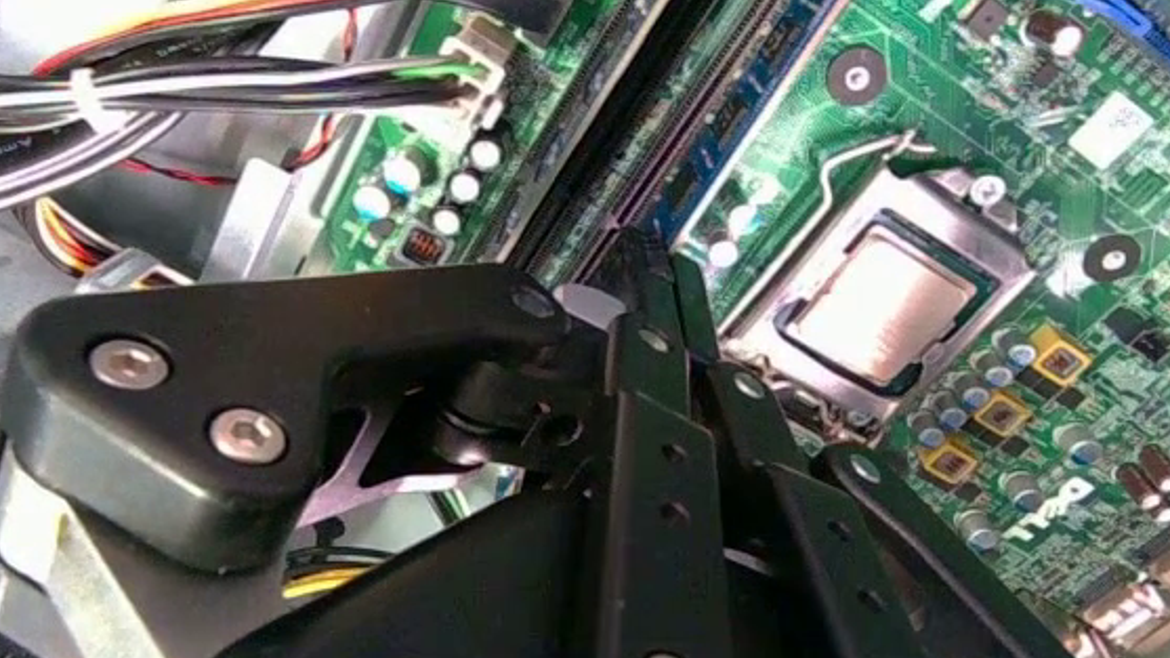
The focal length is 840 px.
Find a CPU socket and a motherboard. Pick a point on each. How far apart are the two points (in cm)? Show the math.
CPU socket: at (874, 301), depth: about 19.0 cm
Motherboard: at (939, 122), depth: about 17.3 cm
Gap across the image: about 3.7 cm
Depth gap = 19.0 - 17.3 = 1.7 cm
Distance = sqrt(gap across the image^2 + depth gap^2) = sqrt(3.7^2 + 1.7^2) = 4.1 cm
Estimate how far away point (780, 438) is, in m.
0.122
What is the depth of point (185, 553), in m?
0.072
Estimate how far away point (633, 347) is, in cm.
12.2
